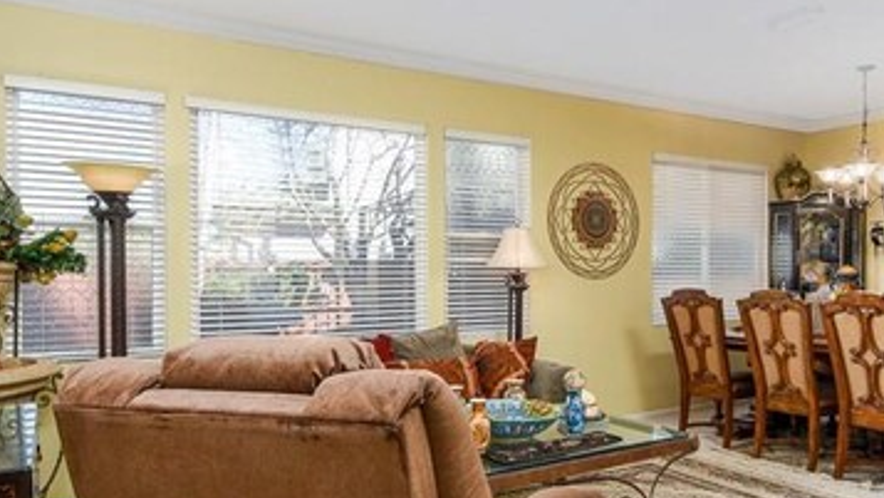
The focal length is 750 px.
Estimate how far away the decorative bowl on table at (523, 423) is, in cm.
304.7
